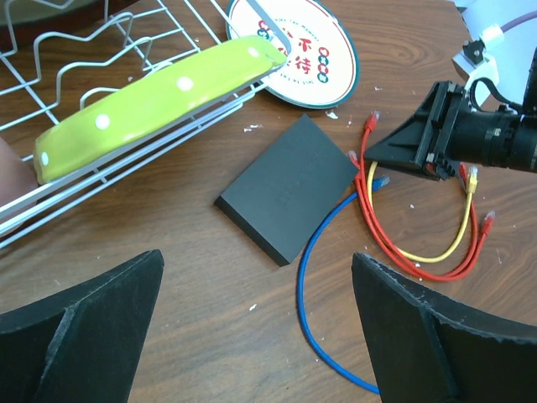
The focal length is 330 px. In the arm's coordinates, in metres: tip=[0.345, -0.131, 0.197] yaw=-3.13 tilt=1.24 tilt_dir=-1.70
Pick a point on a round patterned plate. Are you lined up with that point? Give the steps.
Round patterned plate: pixel (317, 79)
Where the gripper would land if lowered vertically: (188, 294)
Error right in the picture ≈ 0.148 m
Error up in the picture ≈ 0.294 m
Picture right, in the arm's axes = (cos(yaw), sin(yaw)) = (cos(-3.13), sin(-3.13)) = (-1.000, -0.012)
Picture up, in the arm's axes = (-sin(yaw), cos(yaw)) = (0.012, -1.000)
Move = error right × picture right + error up × picture up = 0.148 × (-1.000, -0.012) + 0.294 × (0.012, -1.000) = (-0.144, -0.296) m
New position = tip + move = (0.345, -0.131) + (-0.144, -0.296) = (0.201, -0.427) m
Length of the move = √((-0.144)² + (-0.296)²) = 0.329 m
Lined up (within 0.02 m)? 0.329 ≥ 0.02, so no
